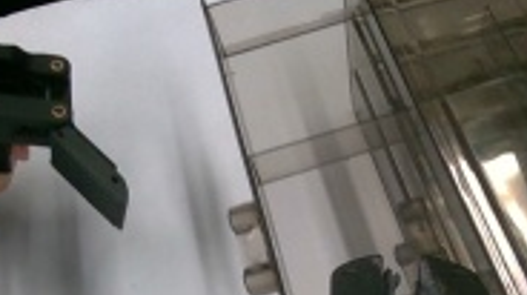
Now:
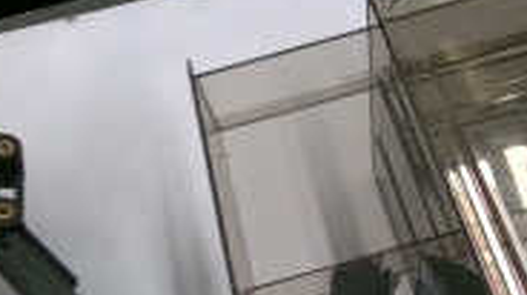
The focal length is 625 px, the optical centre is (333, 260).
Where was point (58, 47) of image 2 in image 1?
[82, 18]
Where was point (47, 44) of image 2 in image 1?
[72, 16]
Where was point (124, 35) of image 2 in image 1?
[138, 7]
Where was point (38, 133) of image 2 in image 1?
hidden
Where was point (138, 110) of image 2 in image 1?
[153, 66]
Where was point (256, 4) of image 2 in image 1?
out of view
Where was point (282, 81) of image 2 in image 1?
[274, 14]
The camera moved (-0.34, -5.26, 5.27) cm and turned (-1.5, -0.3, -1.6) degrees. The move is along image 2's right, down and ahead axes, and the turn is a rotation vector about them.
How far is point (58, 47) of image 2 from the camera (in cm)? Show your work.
Match in image 1: (82, 18)
Lens distortion: small
Corrected for the turn = (82, 18) rotated by (1.5, 0.3, 1.6) degrees = (90, -7)
Parallax in y = -7 − 47 = -54 px
Pixels from centre = -7 − 260 = -267 px
Depth = (focal length × move down − pixels from centre × move ahead) ÷ parallax = (625 × (-5.26) − (-267) × 5.27) ÷ (-54) = (-3287.5 − (-1407.09)) ÷ (-54) = -1880.41 ÷ (-54) = 34.8 cm
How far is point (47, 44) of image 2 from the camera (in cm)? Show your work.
Match in image 1: (72, 16)
Lens distortion: small
Corrected for the turn = (72, 16) rotated by (1.5, 0.3, 1.6) degrees = (80, -10)
Parallax in y = -10 − 44 = -54 px
Pixels from centre = -10 − 260 = -270 px
Depth = (focal length × move down − pixels from centre × move ahead) ÷ parallax = (625 × (-5.26) − (-270) × 5.27) ÷ (-54) = (-3287.5 − (-1422.9)) ÷ (-54) = -1864.6 ÷ (-54) = 34.5 cm
